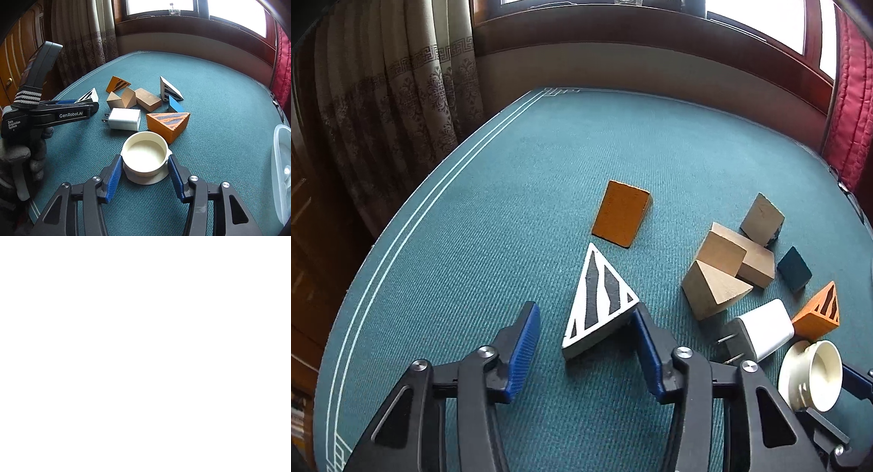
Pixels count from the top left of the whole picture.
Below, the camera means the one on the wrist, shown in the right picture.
1. How far back from the lens is the green table cloth at (470, 255) in cm?
15.3
2. Estimate depth: pixel (555, 69). Use cm.
49.1
3. Quick one: depth of pixel (610, 114) in cm?
33.0
4. Quick one: depth of pixel (545, 360) in cm?
10.7
